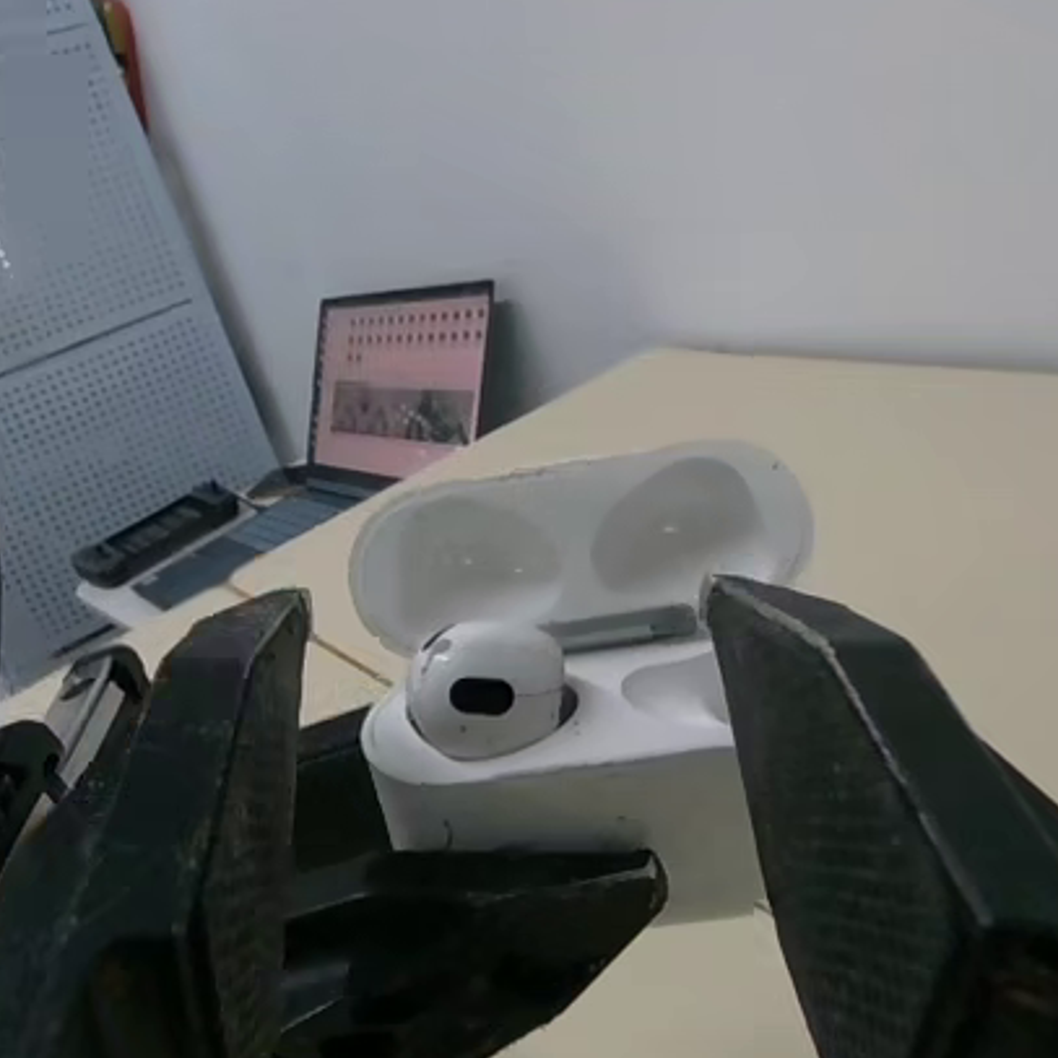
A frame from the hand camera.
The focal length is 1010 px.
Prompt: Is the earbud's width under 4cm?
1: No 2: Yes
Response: 2

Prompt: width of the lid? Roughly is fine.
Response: 2cm.

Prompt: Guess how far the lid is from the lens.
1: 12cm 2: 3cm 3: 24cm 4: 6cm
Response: 1

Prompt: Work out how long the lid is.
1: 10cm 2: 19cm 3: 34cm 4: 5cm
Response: 4

